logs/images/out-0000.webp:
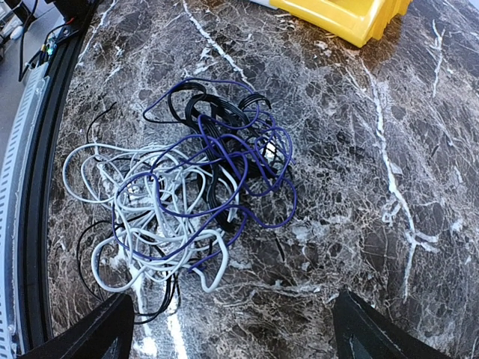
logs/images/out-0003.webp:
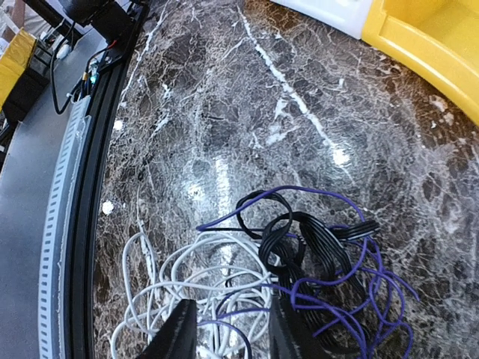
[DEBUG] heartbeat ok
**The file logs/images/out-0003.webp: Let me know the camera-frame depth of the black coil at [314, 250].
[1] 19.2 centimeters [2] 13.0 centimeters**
2

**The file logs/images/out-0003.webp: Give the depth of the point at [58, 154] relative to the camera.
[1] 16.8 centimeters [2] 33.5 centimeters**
2

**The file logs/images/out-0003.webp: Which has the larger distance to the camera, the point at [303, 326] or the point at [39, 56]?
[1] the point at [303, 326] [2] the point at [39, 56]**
2

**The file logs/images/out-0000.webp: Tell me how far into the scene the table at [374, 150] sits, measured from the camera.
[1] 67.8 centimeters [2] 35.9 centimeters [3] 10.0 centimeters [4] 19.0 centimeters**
4

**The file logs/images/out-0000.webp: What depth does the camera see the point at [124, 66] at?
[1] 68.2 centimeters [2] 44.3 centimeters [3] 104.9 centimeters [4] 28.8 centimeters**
4

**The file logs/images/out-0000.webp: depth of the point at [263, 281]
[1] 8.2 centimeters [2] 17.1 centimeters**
2

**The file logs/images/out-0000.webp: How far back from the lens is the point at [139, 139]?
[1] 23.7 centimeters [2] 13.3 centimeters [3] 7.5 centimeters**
1

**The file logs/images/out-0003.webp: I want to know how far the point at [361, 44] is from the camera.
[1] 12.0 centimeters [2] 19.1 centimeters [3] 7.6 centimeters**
2

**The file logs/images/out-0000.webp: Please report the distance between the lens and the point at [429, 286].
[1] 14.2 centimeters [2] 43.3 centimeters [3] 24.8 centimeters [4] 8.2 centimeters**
1

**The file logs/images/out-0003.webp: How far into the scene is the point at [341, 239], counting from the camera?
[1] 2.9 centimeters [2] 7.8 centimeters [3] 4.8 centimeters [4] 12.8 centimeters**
4

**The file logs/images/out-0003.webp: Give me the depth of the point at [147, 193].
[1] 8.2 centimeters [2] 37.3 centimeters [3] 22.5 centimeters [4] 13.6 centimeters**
3

